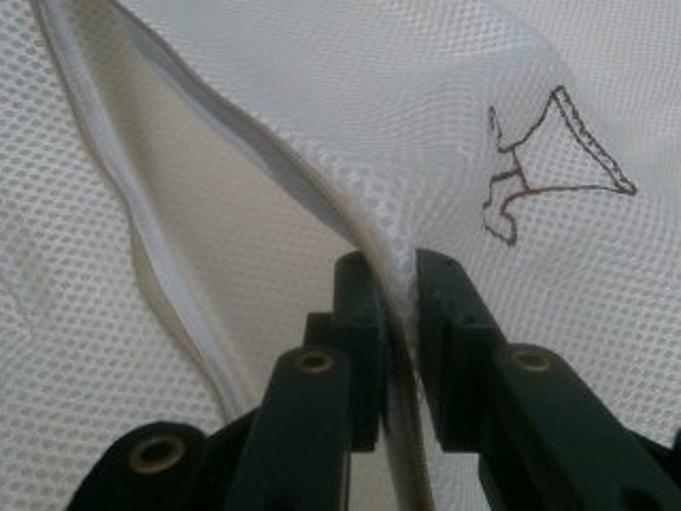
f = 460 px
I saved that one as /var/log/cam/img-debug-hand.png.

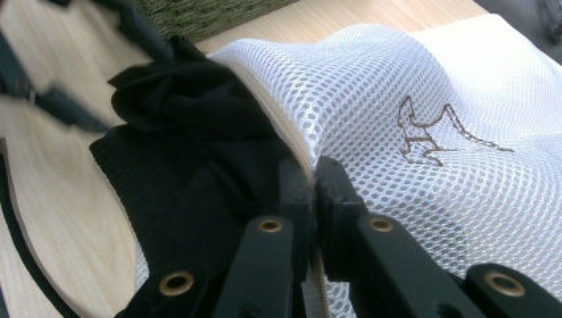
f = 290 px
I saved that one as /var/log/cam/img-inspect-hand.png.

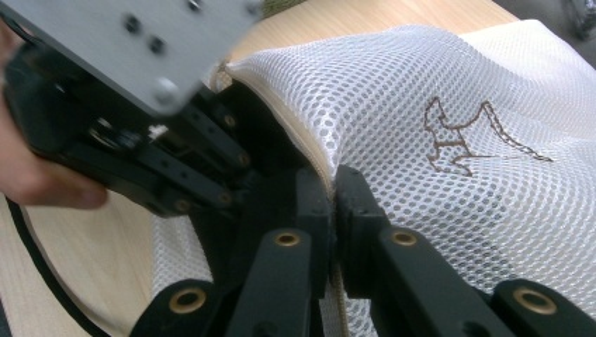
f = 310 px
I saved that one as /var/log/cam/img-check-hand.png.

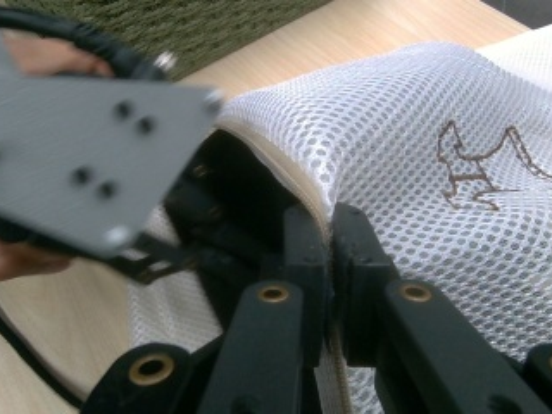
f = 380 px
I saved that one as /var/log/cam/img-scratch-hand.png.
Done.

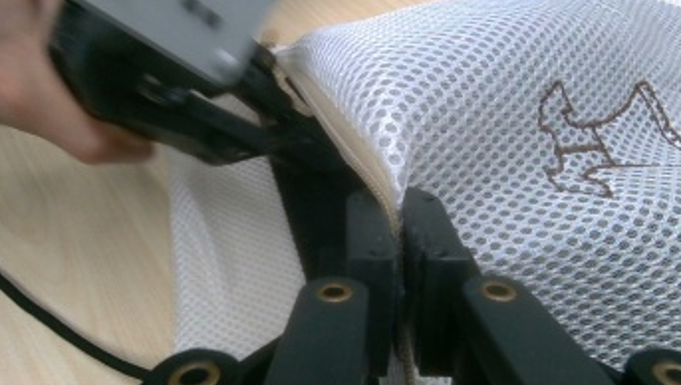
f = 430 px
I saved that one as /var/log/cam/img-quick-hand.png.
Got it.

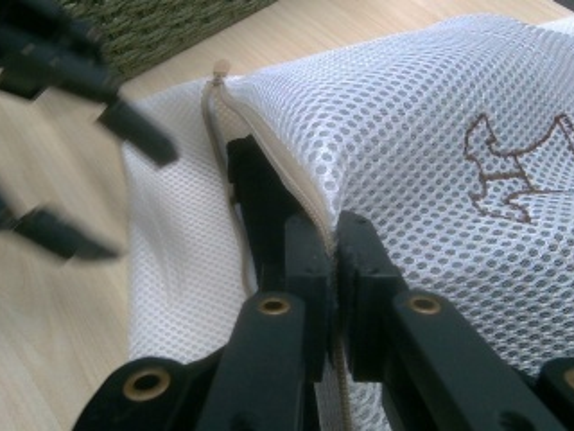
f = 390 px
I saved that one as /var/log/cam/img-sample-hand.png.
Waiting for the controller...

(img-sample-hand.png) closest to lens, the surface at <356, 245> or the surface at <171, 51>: the surface at <356, 245>
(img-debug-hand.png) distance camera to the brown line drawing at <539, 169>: 8.0 inches
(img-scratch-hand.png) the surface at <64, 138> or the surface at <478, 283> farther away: the surface at <478, 283>
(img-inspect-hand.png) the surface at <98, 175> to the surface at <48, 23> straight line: 7.4 inches
